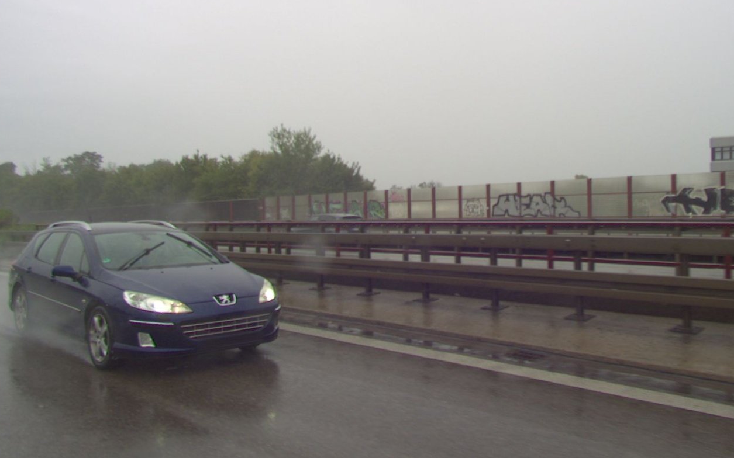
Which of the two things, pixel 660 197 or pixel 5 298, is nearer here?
pixel 5 298

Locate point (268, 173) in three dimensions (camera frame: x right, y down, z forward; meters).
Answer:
(-7.90, -4.47, 48.51)

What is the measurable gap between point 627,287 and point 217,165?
57880 mm

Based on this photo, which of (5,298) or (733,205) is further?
(733,205)

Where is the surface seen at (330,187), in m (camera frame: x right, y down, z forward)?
(-3.01, -3.41, 49.68)

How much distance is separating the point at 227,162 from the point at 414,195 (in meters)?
28.3

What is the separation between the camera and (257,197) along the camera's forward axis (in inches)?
2134

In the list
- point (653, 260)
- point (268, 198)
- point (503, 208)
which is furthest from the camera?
point (268, 198)

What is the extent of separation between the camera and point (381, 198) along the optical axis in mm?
38168

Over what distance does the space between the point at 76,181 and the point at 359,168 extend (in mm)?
46097

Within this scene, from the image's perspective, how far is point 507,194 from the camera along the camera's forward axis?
102 ft

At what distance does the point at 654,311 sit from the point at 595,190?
21554mm

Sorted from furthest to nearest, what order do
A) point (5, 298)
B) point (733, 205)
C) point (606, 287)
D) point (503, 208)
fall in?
point (503, 208) → point (733, 205) → point (5, 298) → point (606, 287)

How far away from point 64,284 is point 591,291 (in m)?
6.36

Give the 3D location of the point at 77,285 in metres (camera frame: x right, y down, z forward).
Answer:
(-3.51, 0.67, 7.52)

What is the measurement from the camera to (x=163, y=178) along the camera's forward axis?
66832mm

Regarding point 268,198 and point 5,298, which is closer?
point 5,298

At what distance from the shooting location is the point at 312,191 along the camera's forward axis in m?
49.9

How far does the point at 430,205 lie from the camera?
35034mm

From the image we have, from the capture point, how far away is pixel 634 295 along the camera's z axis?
21.1ft

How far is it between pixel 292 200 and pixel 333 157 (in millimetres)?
6945

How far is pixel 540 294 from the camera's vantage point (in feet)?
27.0

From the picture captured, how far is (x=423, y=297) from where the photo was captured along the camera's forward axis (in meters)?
9.34
